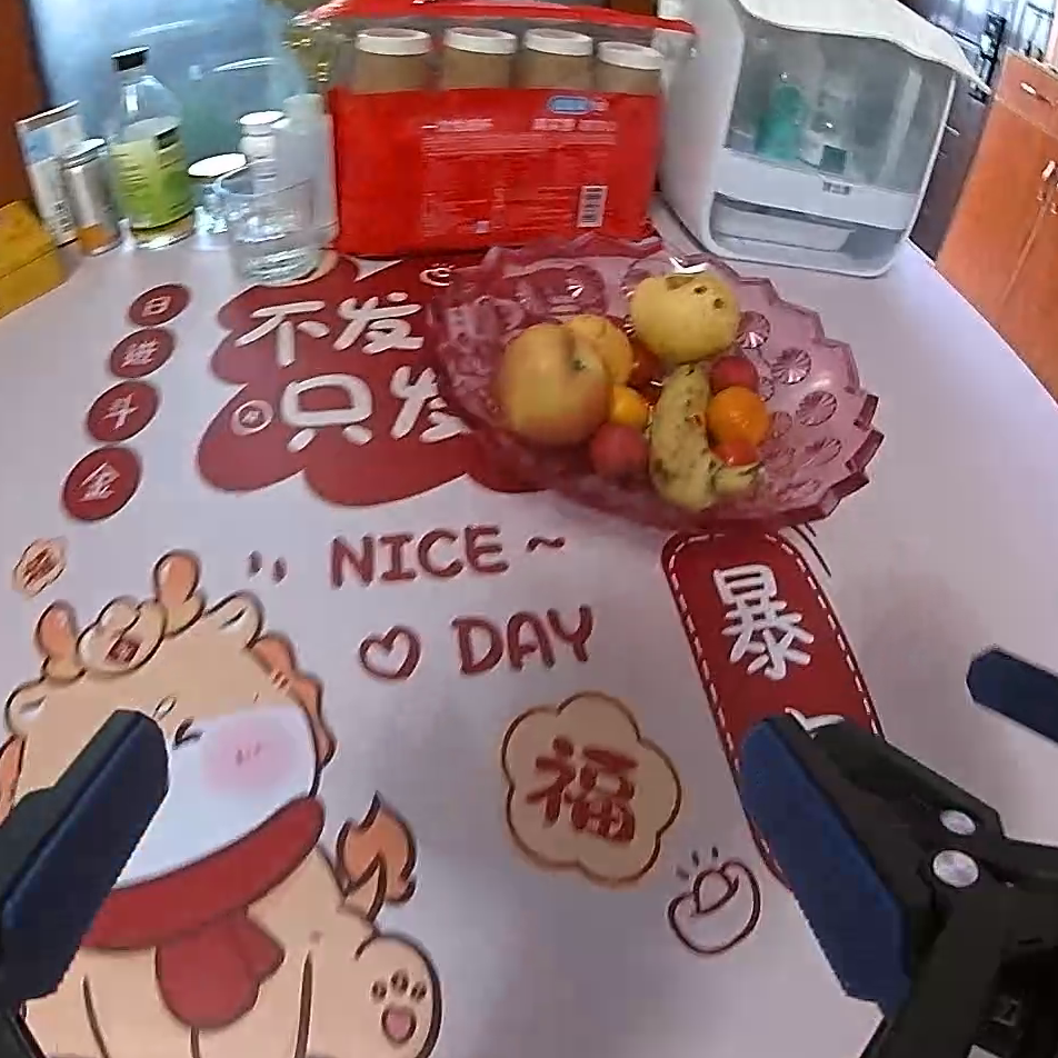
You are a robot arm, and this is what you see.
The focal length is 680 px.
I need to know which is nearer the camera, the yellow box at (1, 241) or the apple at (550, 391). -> It looks like the apple is nearer.
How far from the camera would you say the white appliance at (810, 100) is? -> Around 455mm.
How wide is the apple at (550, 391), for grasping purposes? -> Looks like 63mm.
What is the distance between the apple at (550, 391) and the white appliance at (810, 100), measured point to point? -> That's roughly 423mm.
